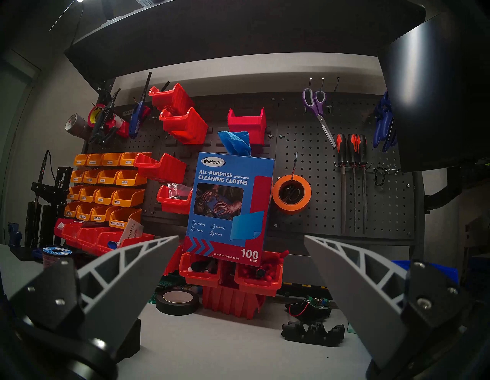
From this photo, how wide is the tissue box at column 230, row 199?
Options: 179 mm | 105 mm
179 mm
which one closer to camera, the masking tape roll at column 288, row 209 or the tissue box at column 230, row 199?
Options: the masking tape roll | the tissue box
the tissue box
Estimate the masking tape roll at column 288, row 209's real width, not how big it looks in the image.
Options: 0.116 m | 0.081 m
0.116 m
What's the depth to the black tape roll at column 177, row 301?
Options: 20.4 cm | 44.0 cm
44.0 cm
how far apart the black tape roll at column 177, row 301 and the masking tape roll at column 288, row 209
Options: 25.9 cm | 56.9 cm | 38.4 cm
38.4 cm
